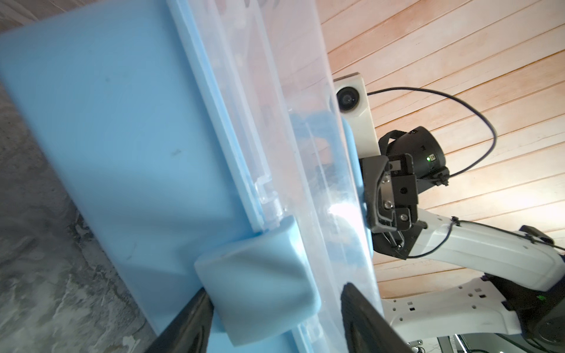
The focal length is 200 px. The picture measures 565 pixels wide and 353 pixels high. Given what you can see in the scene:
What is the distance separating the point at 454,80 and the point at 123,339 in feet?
2.587

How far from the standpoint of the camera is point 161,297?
0.088m

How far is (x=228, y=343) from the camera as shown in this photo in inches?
3.53

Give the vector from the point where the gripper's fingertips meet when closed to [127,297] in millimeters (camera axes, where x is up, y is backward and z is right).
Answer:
(-33, -59, -115)

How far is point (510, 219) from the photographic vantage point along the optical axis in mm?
574

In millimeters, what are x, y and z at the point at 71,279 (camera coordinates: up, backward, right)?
(-60, -129, -135)

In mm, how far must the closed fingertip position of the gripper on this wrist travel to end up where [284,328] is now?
12

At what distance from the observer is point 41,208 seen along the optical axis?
12.7cm

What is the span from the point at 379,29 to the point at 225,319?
2.297 feet

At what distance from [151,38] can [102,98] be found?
0.027 metres

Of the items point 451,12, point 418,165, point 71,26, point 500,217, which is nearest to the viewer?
point 71,26

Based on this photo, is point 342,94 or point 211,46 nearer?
point 211,46

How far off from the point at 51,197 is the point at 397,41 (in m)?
0.723

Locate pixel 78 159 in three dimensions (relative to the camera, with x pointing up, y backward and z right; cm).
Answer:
(0.8, -7.5, -7.5)

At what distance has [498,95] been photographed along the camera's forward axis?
1.686ft

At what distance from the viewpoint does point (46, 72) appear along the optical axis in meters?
0.069

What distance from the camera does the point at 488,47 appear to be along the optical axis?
1.625ft

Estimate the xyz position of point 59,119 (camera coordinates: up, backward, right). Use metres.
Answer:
(0.021, -0.072, -0.079)

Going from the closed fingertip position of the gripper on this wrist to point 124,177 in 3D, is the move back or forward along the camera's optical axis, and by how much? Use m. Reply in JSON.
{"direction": "back", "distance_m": 0.017}

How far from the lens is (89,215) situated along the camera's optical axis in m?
0.079

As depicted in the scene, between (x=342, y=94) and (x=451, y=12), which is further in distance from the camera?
(x=451, y=12)

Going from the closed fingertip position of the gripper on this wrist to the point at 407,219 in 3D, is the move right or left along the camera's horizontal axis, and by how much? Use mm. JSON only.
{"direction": "right", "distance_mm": 123}

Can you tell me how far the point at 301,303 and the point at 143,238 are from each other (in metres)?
0.072

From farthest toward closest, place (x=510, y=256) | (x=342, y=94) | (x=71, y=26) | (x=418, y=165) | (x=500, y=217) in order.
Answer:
(x=500, y=217), (x=510, y=256), (x=418, y=165), (x=342, y=94), (x=71, y=26)

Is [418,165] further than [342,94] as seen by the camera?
Yes

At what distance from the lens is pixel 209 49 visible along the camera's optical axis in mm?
72

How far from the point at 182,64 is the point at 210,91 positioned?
1.3 cm
